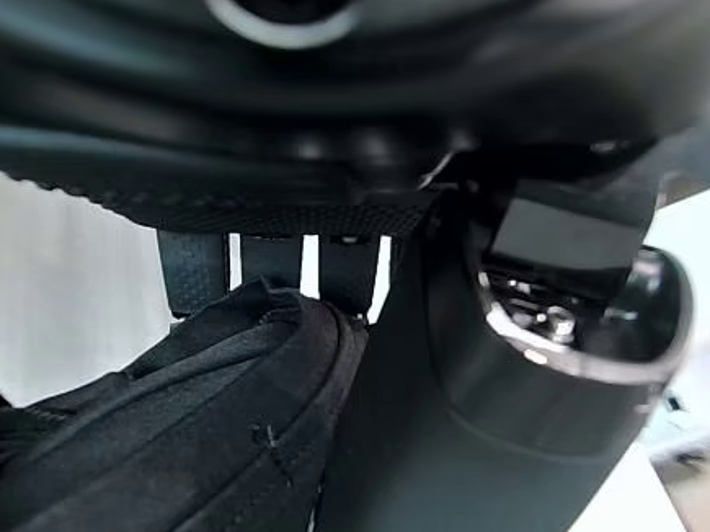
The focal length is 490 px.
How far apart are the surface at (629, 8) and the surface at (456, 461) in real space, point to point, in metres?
0.051 metres
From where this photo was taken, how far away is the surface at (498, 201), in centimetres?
6.4 centimetres
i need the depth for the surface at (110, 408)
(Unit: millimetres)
89 millimetres
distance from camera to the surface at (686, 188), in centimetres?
7.1 centimetres
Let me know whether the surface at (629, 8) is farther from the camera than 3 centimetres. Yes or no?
Yes
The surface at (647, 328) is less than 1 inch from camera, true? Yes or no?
No
